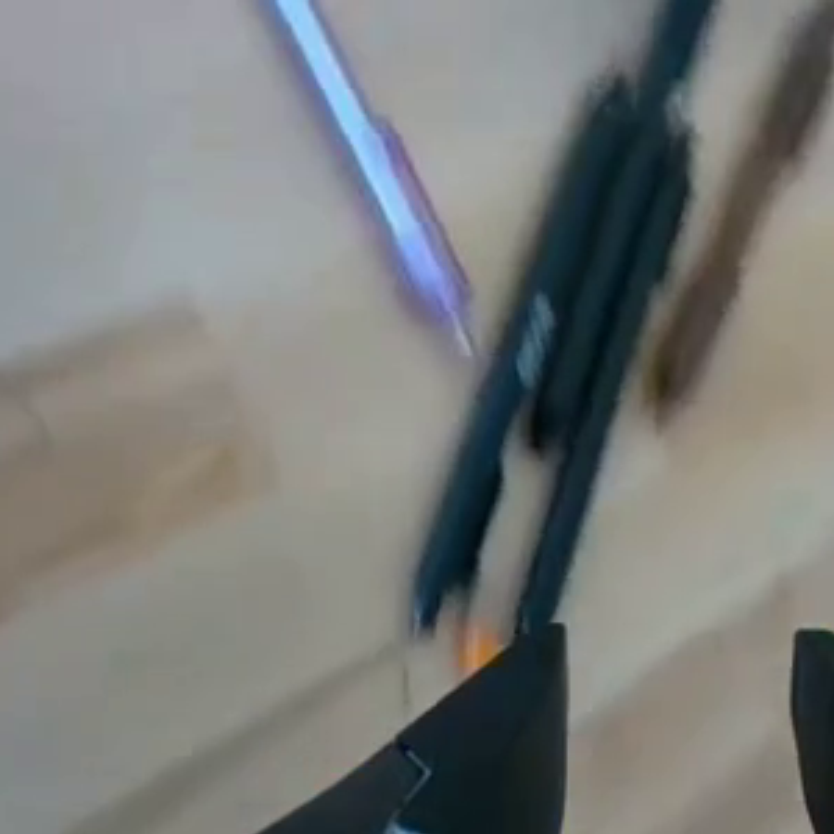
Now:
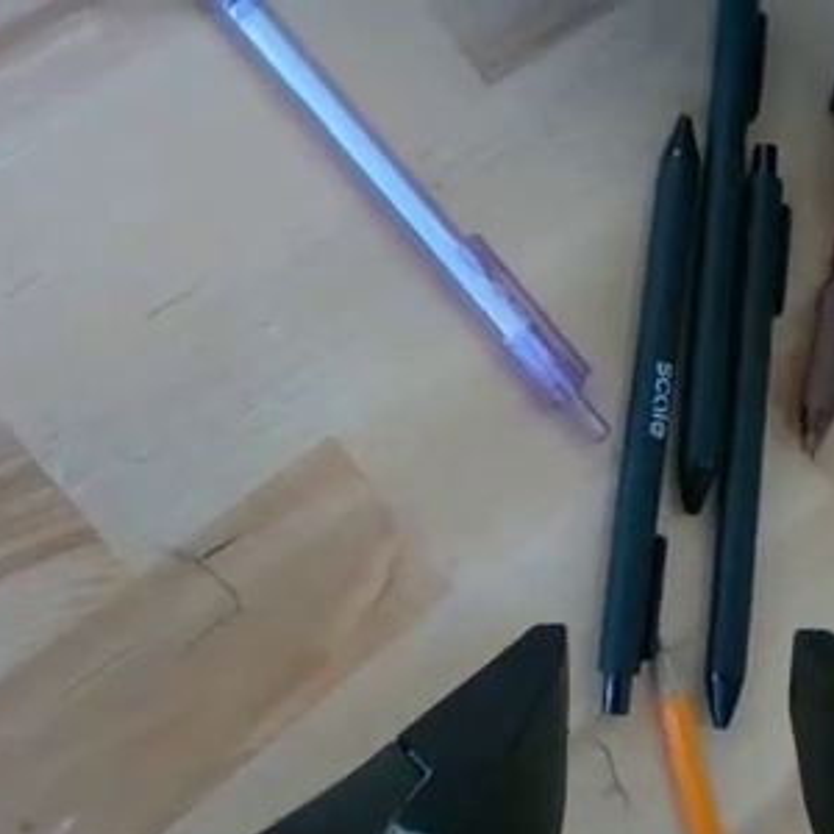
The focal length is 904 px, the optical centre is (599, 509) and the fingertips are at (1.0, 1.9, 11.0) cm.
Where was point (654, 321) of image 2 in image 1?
[549, 261]
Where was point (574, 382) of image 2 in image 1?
[455, 300]
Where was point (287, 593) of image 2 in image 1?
[103, 446]
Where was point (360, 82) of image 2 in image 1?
out of view
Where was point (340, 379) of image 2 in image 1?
[208, 234]
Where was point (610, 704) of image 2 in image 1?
[417, 625]
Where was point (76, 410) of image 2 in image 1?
out of view
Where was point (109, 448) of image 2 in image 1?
out of view
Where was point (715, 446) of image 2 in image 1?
[575, 394]
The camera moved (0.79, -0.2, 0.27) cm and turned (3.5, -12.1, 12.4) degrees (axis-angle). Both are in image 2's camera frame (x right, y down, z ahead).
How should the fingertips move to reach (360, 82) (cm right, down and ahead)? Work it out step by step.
Same point in image 1: out of view, so can't triangulate
Depth ~ 20.3 cm
Right of the camera = (x - centre x) * depth / focal length = (360 - 599) * 20.3 / 904 = -5.4 cm
Down from the camera = (y - centre y) * depth / focal length = (82 - 509) * 20.3 / 904 = -9.6 cm
From the fingertips = (right, down, depth) - fingertips = (-5.4, -9.6, 20.3) - (1.0, 1.9, 11.0) = (-6.4, -11.5, 9.3) cm
Would closing now pinch that exact spot? no
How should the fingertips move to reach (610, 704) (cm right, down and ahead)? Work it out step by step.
Same point in image 1: (417, 625)
Lens distortion: small
Without the rotation = (417, 625) rotated by (-3.5, 12.1, -12.4) degrees = (643, 695)
Disparity in x = 643 - 610 = 33 px
Pixels from centre = 643 - 599 = 44 px
Depth = (focal length * move right - pixels from centre * move ahead) / disparity = (904 * 0.79 - 44 * 0.27) / 33 = (714.16 - 11.88) / 33 = 702.28 / 33 = 21.3 cm
Right of the camera = (x - centre x) * depth / focal length = (610 - 599) * 21.3 / 904 = 0.3 cm
Down from the camera = (y - centre y) * depth / focal length = (704 - 509) * 21.3 / 904 = 4.6 cm
From the fingertips = (right, down, depth) - fingertips = (0.3, 4.6, 21.3) - (1.0, 1.9, 11.0) = (-0.7, 2.7, 10.3) cm
Would closing now pinch that exact spot? no
